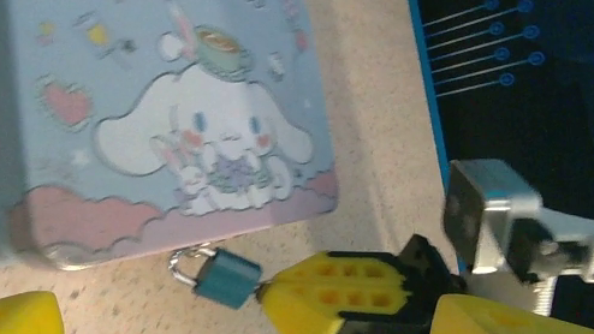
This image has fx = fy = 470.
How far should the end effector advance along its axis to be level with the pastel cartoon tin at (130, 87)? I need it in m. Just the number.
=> 0.087
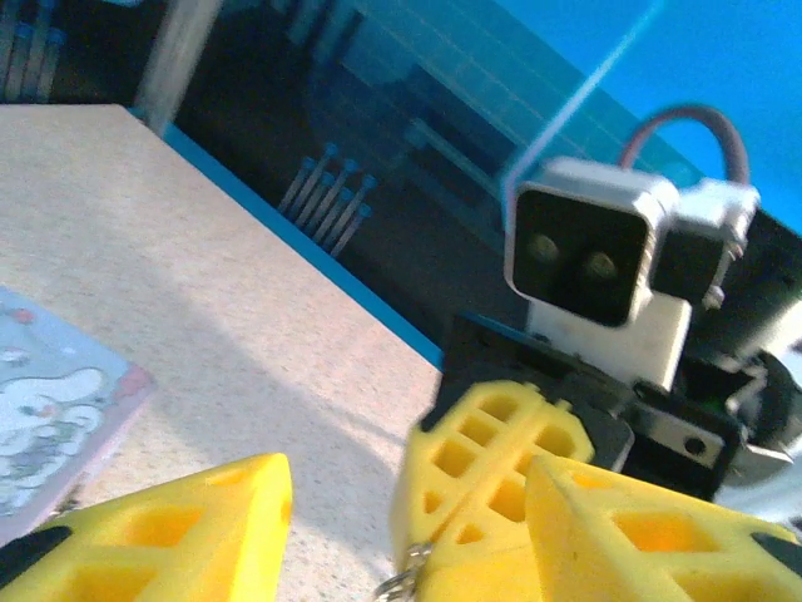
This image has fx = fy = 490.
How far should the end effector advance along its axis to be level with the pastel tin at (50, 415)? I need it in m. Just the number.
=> 0.149
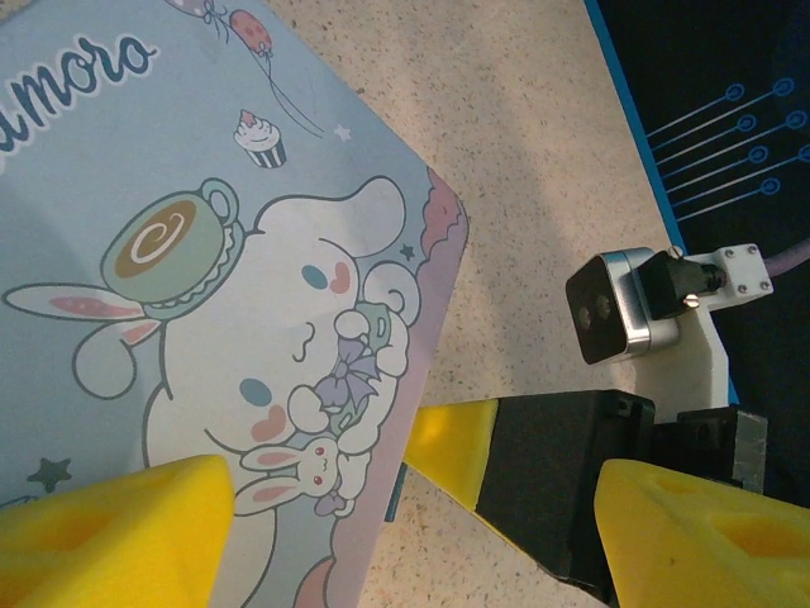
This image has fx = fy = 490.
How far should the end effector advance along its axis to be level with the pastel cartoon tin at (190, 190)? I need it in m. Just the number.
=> 0.044
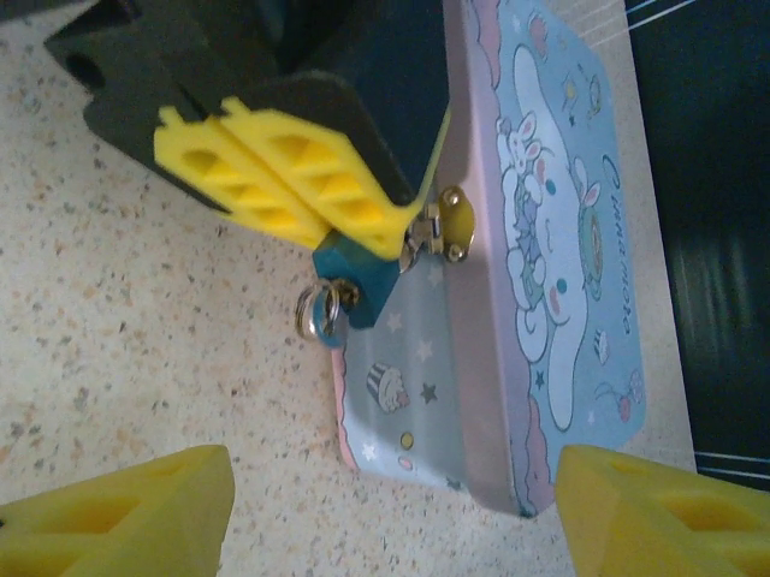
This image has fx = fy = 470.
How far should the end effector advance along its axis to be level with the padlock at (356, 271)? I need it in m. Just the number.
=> 0.039
